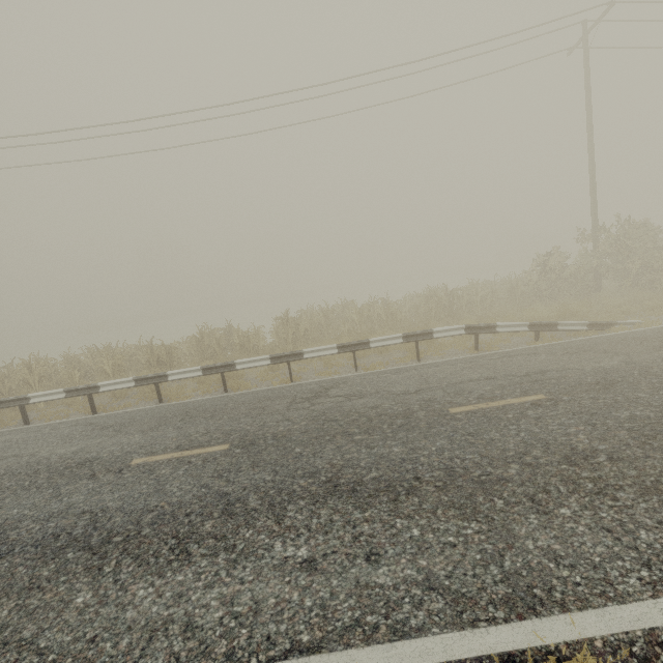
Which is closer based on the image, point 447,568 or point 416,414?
point 447,568

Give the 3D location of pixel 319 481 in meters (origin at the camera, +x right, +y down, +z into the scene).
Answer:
(-0.17, 2.08, 4.61)

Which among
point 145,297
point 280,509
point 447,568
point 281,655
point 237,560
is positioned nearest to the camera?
point 281,655

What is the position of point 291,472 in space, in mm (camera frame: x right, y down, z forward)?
(-590, 2093, 4906)

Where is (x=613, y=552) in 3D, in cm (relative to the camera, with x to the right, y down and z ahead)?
(256, 200, 300)

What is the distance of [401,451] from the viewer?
503 cm

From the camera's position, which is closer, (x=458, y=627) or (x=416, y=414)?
(x=458, y=627)

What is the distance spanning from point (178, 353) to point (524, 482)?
46.6 feet

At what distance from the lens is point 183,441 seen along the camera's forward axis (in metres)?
6.54

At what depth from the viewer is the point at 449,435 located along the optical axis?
17.2ft

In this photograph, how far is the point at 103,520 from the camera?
4.49m

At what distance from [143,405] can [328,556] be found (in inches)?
356

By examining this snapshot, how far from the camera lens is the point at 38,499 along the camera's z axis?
5.24 metres

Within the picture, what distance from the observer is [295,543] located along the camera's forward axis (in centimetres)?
363

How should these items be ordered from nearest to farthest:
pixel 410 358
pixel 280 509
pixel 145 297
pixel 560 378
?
pixel 280 509 → pixel 560 378 → pixel 410 358 → pixel 145 297

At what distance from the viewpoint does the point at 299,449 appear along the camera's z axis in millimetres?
5551

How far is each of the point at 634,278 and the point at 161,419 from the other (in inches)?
802

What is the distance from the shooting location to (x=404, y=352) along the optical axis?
1180 cm

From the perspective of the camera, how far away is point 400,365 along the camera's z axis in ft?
33.9

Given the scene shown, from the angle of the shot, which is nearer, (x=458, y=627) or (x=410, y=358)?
(x=458, y=627)

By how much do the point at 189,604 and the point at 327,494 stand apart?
1.82 meters
